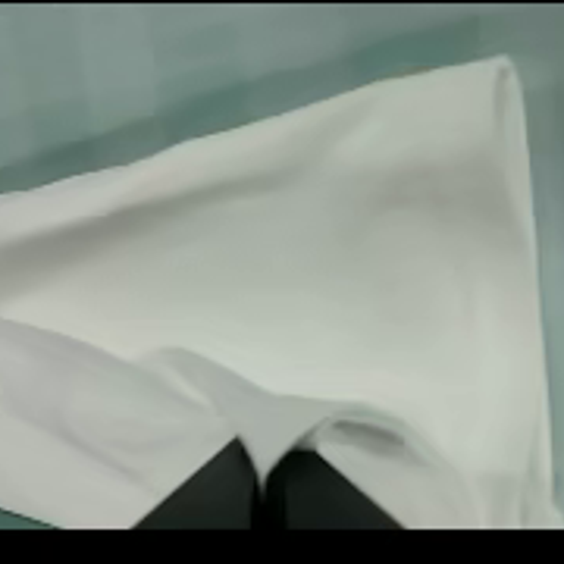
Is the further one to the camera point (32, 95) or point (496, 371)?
point (32, 95)

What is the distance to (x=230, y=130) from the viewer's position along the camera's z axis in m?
0.241

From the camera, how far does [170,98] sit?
0.258 meters

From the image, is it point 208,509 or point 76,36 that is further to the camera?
point 76,36

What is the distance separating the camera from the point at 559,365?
0.200 metres

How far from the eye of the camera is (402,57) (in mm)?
205

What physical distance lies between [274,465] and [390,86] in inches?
4.35

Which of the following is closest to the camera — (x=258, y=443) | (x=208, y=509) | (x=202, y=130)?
(x=208, y=509)

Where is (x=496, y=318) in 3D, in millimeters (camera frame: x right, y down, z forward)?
(61, 10, 206)

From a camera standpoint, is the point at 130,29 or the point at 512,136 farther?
the point at 130,29

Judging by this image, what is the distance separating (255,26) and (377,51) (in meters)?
0.044

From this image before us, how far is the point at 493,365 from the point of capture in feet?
0.683

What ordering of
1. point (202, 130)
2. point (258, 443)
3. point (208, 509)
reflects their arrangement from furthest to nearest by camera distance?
point (202, 130) → point (258, 443) → point (208, 509)

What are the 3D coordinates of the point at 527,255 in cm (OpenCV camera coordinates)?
(6.7, -0.7, 19.8)

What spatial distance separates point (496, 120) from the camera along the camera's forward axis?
0.192 meters

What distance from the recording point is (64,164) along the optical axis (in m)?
0.302

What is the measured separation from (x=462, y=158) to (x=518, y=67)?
26 mm

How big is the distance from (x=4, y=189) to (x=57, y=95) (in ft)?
0.206

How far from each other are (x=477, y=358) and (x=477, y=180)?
0.051 m

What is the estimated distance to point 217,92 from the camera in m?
0.245

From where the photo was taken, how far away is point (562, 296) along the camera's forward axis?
195 millimetres

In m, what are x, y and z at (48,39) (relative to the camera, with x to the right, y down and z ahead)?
(-0.093, -0.097, 0.288)

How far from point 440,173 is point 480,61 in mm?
31
